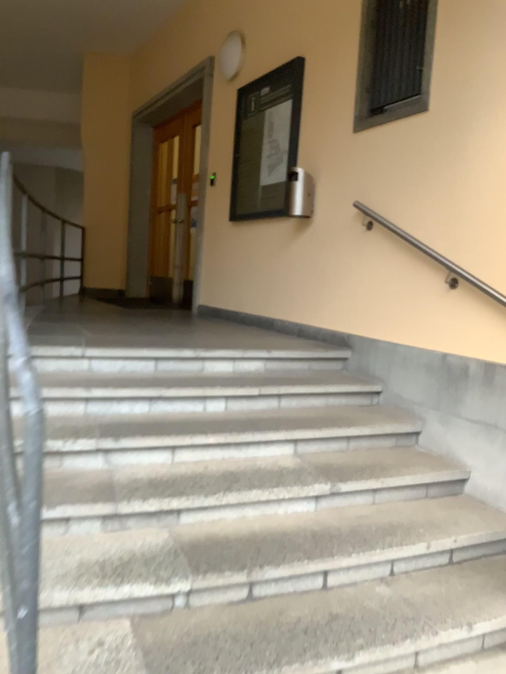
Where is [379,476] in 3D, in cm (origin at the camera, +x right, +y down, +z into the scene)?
(58, 67, 259)

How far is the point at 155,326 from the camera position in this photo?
3.94 m

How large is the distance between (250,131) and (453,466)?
10.3 feet

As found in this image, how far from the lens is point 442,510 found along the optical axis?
8.30 ft

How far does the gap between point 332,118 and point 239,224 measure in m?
1.35

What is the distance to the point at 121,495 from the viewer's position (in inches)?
86.5

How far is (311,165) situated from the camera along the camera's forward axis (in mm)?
3924

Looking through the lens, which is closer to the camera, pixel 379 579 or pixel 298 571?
pixel 298 571

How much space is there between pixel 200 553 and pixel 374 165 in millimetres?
2416

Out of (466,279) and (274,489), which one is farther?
(466,279)

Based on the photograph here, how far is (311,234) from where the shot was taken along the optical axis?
396 cm

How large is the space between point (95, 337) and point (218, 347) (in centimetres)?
74

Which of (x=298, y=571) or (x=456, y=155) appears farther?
(x=456, y=155)

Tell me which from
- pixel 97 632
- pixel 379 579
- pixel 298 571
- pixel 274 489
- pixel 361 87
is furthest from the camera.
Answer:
pixel 361 87

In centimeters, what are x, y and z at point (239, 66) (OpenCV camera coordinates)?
(-10, -228, 487)

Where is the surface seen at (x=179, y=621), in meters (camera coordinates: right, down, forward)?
(-0.24, 0.96, 1.86)

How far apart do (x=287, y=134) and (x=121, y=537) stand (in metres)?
3.20

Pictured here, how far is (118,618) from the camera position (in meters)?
1.83

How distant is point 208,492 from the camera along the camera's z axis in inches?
90.5

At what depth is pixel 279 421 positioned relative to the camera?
2.89 metres

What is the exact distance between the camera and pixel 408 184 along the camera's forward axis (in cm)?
313

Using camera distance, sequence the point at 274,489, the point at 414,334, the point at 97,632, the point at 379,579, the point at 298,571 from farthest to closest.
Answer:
the point at 414,334, the point at 274,489, the point at 379,579, the point at 298,571, the point at 97,632

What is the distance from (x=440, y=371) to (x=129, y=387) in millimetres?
1591
